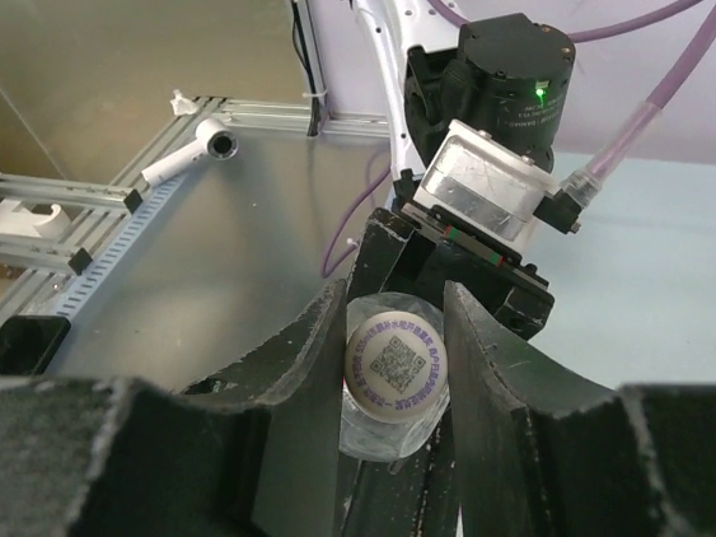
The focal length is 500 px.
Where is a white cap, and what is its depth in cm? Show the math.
Position in the image: (397, 368)
Endpoints: (396, 312), (396, 421)
Apparent size = 421 - 312 = 109 px
Real size ≈ 2.9 cm
Distance = focal length · real size / apparent size = 500 · 2.9 / 109 = 13.3 cm
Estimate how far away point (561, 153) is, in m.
0.77
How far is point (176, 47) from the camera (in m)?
0.97
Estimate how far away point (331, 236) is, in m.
0.68
